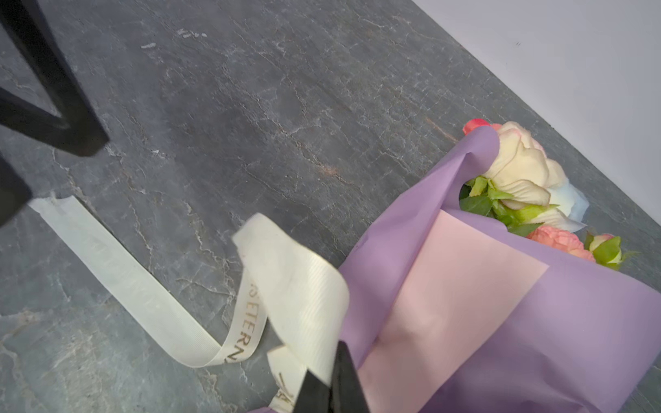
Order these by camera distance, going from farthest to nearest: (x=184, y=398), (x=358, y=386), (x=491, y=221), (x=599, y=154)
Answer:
(x=599, y=154) > (x=491, y=221) > (x=184, y=398) > (x=358, y=386)

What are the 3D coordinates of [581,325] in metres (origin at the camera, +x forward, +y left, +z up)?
(0.166, -0.150, -0.066)

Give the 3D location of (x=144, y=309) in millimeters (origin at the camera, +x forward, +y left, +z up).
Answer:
(206, 139, -72)

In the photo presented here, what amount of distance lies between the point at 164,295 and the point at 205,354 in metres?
0.053

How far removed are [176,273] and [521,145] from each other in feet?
1.023

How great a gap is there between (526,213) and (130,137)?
1.281 feet

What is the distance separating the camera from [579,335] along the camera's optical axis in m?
0.165

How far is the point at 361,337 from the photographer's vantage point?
17.4 centimetres

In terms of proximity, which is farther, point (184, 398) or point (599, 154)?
point (599, 154)

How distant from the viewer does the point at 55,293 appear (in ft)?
0.656

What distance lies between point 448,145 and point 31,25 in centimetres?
36.6

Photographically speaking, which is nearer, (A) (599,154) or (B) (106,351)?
(B) (106,351)

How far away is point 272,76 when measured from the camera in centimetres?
35.3

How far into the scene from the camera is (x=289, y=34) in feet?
1.318

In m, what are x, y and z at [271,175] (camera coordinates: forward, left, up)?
(0.282, 0.061, 0.030)

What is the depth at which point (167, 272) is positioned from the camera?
220 mm

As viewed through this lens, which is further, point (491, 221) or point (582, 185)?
point (582, 185)

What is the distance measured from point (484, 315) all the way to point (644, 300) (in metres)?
0.103

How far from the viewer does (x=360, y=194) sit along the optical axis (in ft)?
0.957

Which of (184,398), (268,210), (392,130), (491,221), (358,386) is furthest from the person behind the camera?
(392,130)

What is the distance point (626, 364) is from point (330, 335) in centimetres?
19.4

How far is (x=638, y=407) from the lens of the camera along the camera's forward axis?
0.244 meters

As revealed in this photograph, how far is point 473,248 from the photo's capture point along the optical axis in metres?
0.176
